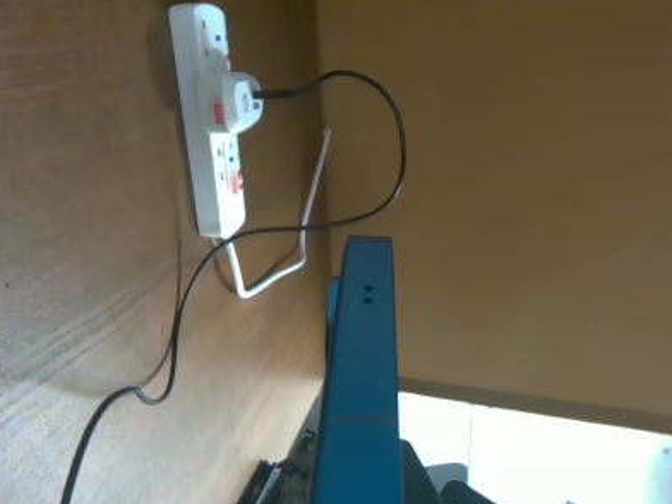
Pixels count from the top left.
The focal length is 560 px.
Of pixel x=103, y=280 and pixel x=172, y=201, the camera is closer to pixel x=103, y=280.
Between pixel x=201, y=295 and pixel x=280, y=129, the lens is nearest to pixel x=201, y=295.
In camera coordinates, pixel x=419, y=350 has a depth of 97.8 centimeters.
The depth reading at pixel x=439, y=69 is 81.2 centimeters.
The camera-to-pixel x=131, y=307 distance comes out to 44.9 centimeters.
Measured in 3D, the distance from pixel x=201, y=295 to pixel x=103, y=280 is 14.4 centimeters.
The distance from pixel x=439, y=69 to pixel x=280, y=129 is 26.2 centimeters.
